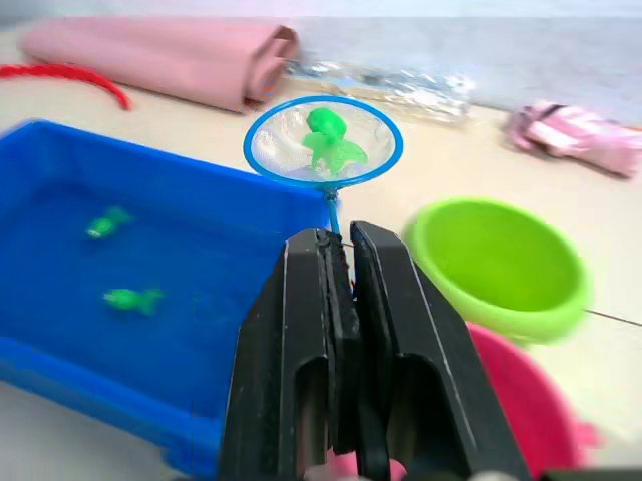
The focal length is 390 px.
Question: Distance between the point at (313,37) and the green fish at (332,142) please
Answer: 20.4 inches

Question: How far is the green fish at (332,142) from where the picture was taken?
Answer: 7.5 inches

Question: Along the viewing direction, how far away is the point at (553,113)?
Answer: 20.9 inches

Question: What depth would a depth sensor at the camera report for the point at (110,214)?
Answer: 14.0 inches

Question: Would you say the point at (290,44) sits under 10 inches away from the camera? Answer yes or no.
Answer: No

